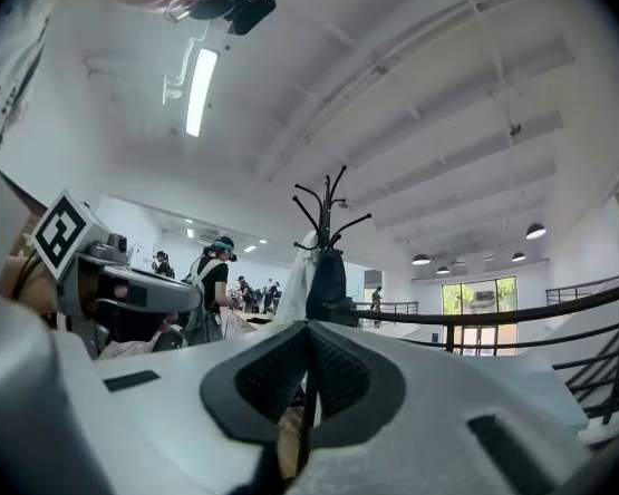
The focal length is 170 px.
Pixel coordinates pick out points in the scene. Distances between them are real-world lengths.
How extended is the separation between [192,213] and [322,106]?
294.0 centimetres

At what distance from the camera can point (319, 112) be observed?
6.364ft

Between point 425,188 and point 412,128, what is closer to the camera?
point 412,128

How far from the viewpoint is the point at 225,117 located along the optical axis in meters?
2.049

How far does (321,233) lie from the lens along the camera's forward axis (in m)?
0.742

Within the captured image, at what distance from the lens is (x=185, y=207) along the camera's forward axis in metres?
2.754

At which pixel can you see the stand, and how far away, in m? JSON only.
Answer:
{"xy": [327, 210], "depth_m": 0.784}

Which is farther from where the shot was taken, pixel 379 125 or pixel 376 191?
pixel 376 191

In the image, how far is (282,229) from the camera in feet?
13.059

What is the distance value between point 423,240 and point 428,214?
1.433m

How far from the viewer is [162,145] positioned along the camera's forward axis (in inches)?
90.41

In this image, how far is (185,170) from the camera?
267.3cm

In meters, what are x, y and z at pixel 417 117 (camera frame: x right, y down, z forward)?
(1.654, -1.948, 1.896)

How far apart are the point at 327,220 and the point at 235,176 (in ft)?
10.839

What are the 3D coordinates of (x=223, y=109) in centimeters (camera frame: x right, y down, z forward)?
(-128.2, -205.8, 190.5)

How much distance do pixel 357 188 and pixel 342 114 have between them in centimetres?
193.3

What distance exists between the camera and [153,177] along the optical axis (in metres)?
2.309

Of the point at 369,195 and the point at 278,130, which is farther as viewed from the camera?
the point at 369,195
